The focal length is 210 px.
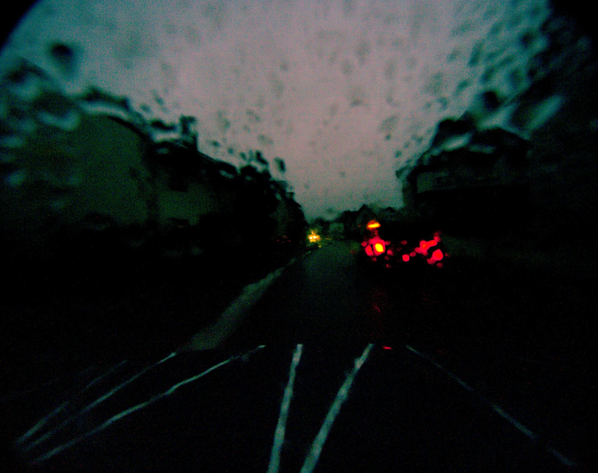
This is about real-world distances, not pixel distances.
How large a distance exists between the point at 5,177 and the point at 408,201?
3136 cm

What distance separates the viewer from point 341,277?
8.65m

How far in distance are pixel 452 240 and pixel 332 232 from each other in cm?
6684

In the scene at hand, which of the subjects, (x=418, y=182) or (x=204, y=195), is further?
(x=418, y=182)

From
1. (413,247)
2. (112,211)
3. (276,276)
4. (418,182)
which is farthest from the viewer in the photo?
(418,182)

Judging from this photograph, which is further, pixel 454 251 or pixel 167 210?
pixel 454 251

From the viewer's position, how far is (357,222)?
57.3 metres

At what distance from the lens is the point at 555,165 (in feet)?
30.1

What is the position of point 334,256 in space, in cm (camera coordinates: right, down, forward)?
(277, 142, 1694)

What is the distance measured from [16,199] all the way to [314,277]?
15053mm

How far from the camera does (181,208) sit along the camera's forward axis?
11.2 metres

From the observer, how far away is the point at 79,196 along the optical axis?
9.68 m

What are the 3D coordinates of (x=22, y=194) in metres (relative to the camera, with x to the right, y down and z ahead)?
(-13.56, -2.17, 10.25)

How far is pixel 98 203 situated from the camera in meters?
9.52

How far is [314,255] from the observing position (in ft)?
60.6

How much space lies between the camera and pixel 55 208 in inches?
391

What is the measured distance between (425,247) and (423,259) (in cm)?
38

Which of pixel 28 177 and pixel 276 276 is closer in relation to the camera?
pixel 276 276

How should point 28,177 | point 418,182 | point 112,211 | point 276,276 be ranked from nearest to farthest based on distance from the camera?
point 276,276 < point 112,211 < point 28,177 < point 418,182

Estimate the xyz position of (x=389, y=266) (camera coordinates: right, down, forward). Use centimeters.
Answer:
(281, 86, 658)

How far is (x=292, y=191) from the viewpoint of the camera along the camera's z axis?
48.1 meters

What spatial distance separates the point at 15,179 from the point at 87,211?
4.40m

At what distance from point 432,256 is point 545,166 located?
9382mm
